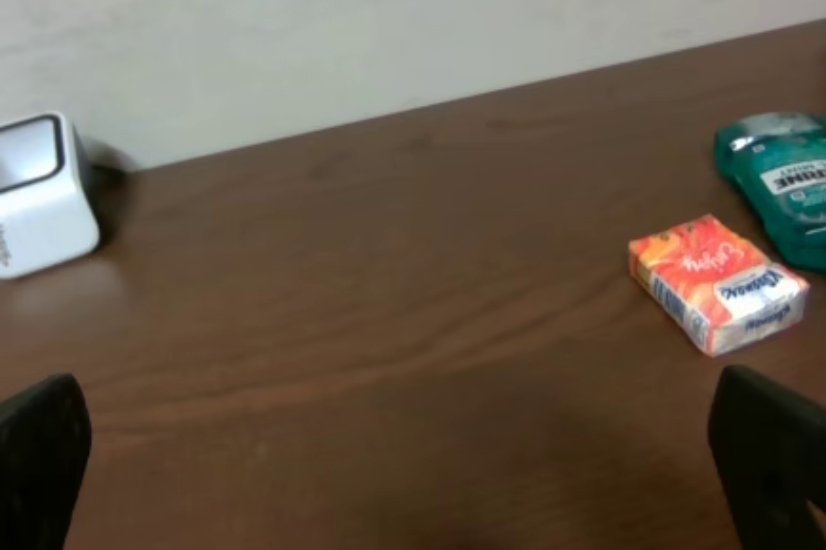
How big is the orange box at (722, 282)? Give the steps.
Actual span: about 7.2 cm
Opposite edges: (674, 229), (770, 334)
Apparent span = sqrt((770 - 674)^2 + (334 - 229)^2) = 142 px
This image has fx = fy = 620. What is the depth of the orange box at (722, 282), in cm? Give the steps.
Depth = focal length * actual span / apparent span = 620 * 7.2 / 142 = 31.4 cm
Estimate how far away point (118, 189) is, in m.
0.578
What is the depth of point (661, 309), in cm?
32.7
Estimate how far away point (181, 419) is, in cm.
32.2
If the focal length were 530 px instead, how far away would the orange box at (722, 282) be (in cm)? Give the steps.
Depth = focal length * actual span / apparent span = 530 * 7.2 / 142 = 26.9 cm
